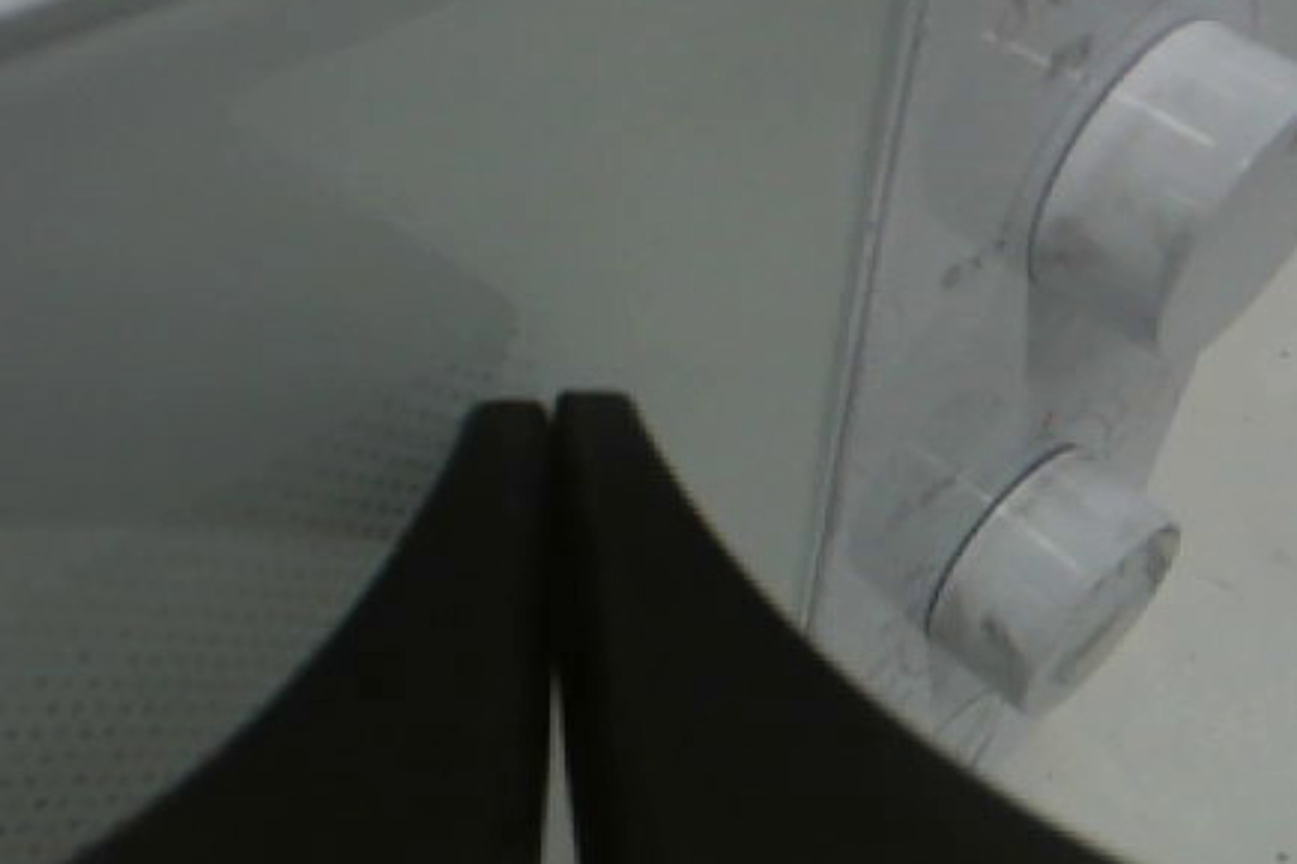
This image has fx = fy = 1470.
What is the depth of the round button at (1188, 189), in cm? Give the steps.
Physical size ≈ 4.3 cm
Endpoints: (1114, 324), (1266, 49)
Size in pixels = √((1266 − 1114)² + (324 − 49)²) = 314 px
Depth = focal length × physical size ÷ size in pixels = 1470 × 4.3 ÷ 314 = 20.1 cm
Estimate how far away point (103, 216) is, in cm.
9.9
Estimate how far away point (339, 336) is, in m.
0.119
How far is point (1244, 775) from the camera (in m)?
0.411
